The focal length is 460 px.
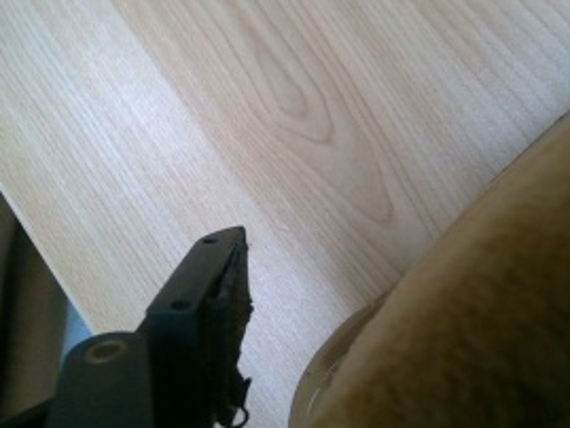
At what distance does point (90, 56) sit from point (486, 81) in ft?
0.501

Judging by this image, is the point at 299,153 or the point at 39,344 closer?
the point at 299,153

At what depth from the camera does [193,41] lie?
0.182 meters

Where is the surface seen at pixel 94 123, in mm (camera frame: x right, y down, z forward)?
(-74, -35, 189)

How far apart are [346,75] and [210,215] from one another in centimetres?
7.2

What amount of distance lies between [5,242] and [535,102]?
235 mm

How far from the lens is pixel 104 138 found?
0.615ft

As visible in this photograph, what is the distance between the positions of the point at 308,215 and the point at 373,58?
0.062 meters

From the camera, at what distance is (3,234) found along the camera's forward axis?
22.5 centimetres

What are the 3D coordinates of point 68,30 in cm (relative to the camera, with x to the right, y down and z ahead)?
(-8.6, -7.4, 19.5)

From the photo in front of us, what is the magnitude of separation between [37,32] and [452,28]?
16.4 cm

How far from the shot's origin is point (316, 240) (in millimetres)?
165

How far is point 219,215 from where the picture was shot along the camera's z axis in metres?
0.174

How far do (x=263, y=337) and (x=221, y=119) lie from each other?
0.271 ft

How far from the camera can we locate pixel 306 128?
16.9 centimetres

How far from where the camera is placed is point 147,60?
0.610ft

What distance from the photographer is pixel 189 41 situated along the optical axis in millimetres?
182

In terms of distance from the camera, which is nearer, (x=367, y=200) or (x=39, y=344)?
(x=367, y=200)

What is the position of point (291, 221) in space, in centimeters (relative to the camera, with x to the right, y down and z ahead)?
(0.3, 0.3, 16.8)

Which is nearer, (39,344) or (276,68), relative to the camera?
(276,68)

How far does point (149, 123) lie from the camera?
0.184 m
